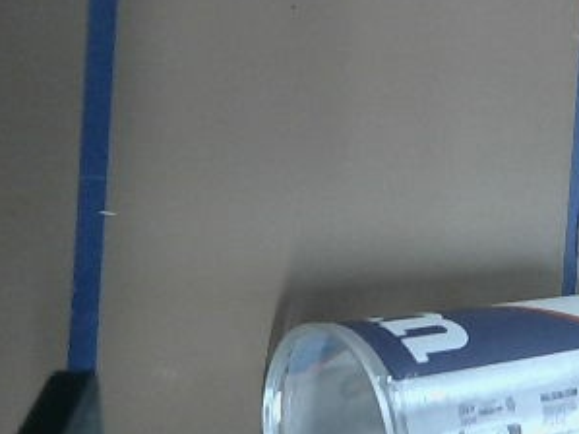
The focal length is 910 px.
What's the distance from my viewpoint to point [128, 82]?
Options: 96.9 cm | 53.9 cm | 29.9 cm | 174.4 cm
29.9 cm
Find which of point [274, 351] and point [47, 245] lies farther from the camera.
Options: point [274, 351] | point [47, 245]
point [274, 351]
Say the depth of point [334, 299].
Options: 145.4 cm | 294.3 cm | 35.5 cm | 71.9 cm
35.5 cm
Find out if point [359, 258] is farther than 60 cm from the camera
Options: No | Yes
No
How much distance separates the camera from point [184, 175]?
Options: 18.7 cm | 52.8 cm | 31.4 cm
31.4 cm
